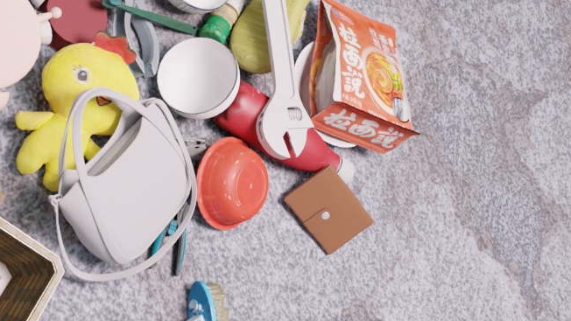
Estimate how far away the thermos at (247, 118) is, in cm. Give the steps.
Opposite edges: (234, 99), (350, 181)
True size parallel to the image plane: about 20.9 cm
Size in pixels = sqrt((350 - 234)^2 + (181 - 99)^2) = 142 px
Focal length: about 800 px
Depth = focal length * true size / size in pixels = 800 * 20.9 / 142 = 117.7 cm
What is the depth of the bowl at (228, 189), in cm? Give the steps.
Opposite edges: (231, 136), (231, 229)
True size parallel to the image plane: about 12.7 cm
Size in pixels = 229 - 136 = 93 px
Depth = focal length * true size / size in pixels = 800 * 12.7 / 93 = 109.2 cm
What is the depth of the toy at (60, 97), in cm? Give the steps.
Opposite edges: (115, 52), (21, 175)
True size parallel to the image plane: about 19.3 cm
Size in pixels = sqrt((115 - 21)^2 + (175 - 52)^2) = 155 px
Depth = focal length * true size / size in pixels = 800 * 19.3 / 155 = 99.6 cm
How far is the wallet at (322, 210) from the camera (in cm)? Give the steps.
Opposite edges: (305, 181), (349, 240)
True size parallel to the image plane: about 11.0 cm
Size in pixels = sqrt((349 - 305)^2 + (240 - 181)^2) = 74 px
Depth = focal length * true size / size in pixels = 800 * 11.0 / 74 = 118.9 cm
